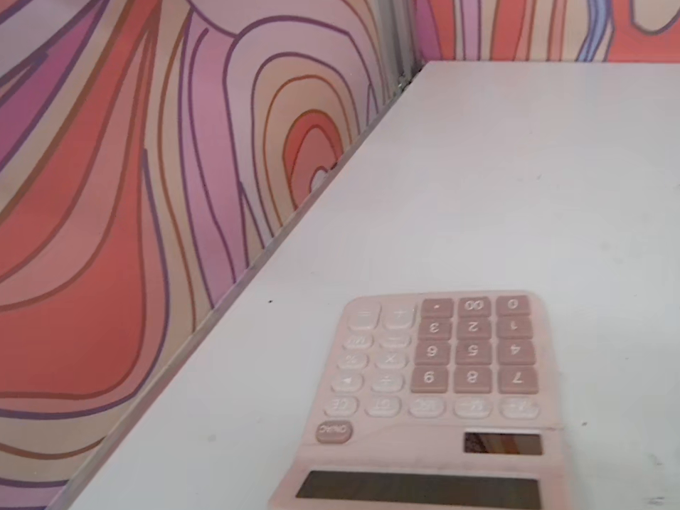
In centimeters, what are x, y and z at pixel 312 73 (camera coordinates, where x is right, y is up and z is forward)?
(-2.3, 16.5, 49.2)

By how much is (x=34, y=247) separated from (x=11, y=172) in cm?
4.1

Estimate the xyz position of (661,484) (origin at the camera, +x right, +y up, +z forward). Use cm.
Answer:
(14.2, -9.5, 18.8)

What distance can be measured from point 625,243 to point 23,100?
0.365 m

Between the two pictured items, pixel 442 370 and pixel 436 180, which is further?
pixel 436 180

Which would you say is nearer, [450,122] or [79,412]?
[79,412]

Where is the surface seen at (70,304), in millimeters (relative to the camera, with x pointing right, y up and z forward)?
(-170, -32, 328)

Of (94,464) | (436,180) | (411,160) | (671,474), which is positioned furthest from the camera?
(411,160)

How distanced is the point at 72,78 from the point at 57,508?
0.828 ft

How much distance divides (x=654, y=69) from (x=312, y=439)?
17.29 inches

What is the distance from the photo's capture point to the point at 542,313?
0.260 metres

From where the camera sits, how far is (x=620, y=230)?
0.300 meters

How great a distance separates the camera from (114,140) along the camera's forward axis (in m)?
0.338

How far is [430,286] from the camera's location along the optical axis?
31.1cm

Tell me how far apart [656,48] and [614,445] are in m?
0.419

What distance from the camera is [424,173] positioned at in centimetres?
40.5

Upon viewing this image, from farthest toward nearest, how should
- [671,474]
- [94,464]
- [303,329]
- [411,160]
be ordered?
[411,160] > [94,464] > [303,329] > [671,474]

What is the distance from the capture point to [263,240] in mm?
467

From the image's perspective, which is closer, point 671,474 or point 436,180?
point 671,474

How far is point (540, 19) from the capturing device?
503mm

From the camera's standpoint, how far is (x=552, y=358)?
24.7 centimetres

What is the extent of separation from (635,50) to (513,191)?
25.2cm

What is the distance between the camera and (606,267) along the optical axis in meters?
0.281
